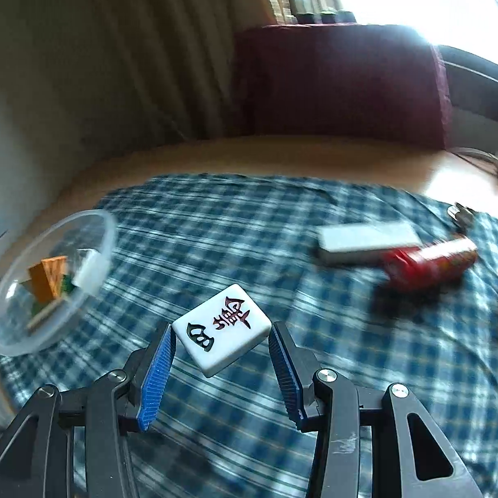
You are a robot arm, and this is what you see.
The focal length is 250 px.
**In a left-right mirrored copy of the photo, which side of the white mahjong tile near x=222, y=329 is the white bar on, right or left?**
left

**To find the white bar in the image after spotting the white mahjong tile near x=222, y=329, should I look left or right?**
right

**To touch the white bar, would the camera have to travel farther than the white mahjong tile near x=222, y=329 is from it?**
yes

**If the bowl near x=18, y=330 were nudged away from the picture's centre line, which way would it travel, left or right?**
left

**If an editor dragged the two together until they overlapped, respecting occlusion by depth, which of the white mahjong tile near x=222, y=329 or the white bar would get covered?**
the white bar

